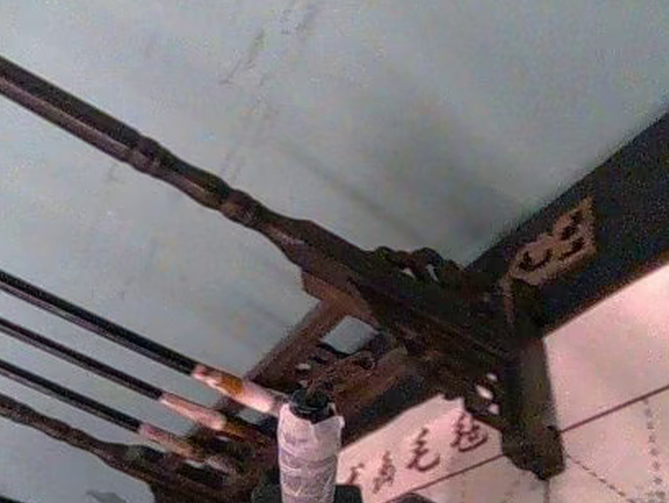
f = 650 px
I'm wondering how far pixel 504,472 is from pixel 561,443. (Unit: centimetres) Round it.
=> Somewhere around 3 centimetres.
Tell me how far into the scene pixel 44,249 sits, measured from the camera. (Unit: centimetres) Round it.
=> I'd estimate 47 centimetres.
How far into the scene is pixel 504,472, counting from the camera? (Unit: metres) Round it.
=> About 0.29 metres from the camera.
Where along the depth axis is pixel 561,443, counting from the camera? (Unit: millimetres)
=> I'd say 270 millimetres.
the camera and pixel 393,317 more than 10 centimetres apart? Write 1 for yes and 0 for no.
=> 1
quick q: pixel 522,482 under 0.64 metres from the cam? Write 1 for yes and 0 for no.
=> 1
